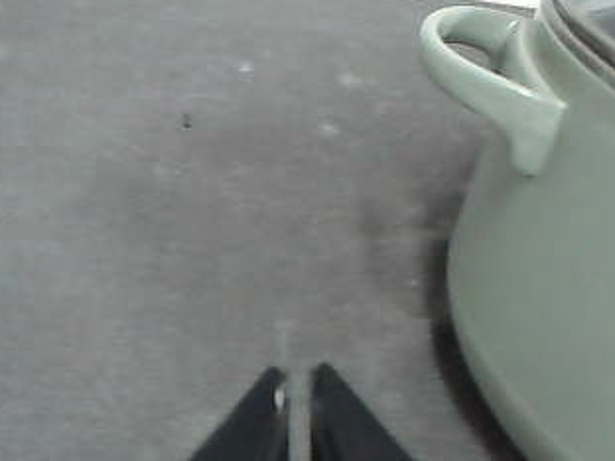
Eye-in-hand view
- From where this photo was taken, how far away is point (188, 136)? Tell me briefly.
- Point (188, 136) lies at roughly 45.7 cm from the camera.
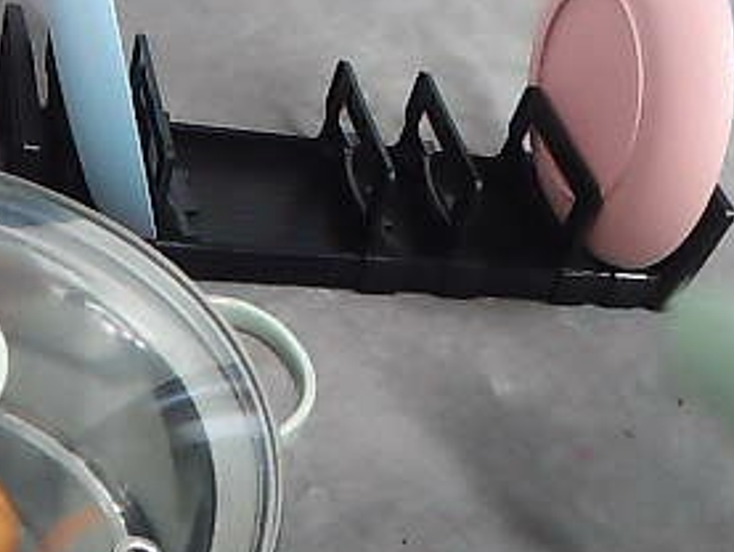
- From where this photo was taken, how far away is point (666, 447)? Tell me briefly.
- Point (666, 447) lies at roughly 66.0 cm from the camera.
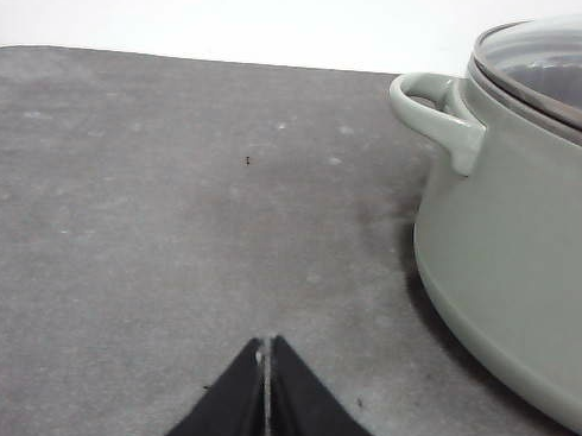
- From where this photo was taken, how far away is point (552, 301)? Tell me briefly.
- Point (552, 301) lies at roughly 21.7 cm from the camera.
